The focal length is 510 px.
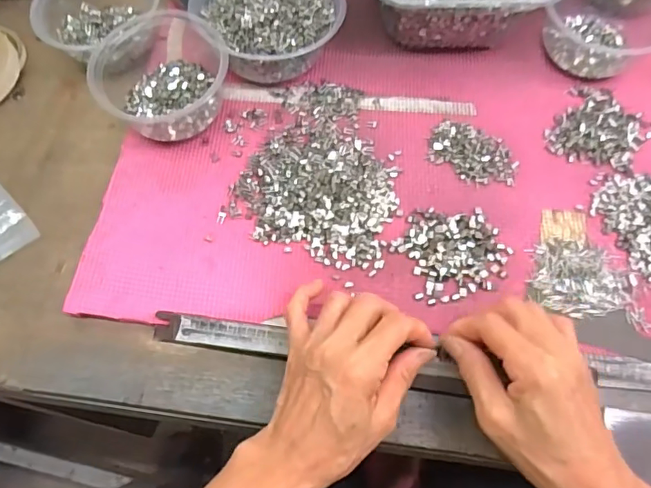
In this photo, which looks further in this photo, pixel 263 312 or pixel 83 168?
pixel 83 168

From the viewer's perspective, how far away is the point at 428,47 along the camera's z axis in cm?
48.9

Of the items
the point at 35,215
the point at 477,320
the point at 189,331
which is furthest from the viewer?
the point at 35,215

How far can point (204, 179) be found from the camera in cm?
43.0

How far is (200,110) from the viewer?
0.434 metres

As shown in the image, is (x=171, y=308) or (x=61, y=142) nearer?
(x=171, y=308)

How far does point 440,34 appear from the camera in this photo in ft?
1.543

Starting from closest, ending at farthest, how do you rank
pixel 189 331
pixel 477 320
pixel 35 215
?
pixel 477 320 < pixel 189 331 < pixel 35 215

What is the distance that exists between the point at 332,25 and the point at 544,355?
317mm

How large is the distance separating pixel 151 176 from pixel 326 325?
0.683 ft

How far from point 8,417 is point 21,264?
0.853 m

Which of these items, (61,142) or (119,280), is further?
(61,142)

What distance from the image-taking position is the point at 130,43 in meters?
0.467

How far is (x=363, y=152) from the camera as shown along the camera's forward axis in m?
0.444

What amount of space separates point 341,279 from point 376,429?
0.119m

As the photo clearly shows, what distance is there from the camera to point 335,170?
42.8cm

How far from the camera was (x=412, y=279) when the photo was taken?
1.311 feet

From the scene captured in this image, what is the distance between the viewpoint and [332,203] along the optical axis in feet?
1.367

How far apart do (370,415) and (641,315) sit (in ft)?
0.750

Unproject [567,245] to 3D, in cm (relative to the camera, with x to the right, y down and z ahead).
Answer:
(19.3, 0.1, 41.5)

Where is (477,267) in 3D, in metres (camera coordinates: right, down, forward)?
(0.118, 0.018, 0.402)

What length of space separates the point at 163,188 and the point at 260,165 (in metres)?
0.085

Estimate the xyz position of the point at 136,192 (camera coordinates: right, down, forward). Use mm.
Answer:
(-161, -44, 424)
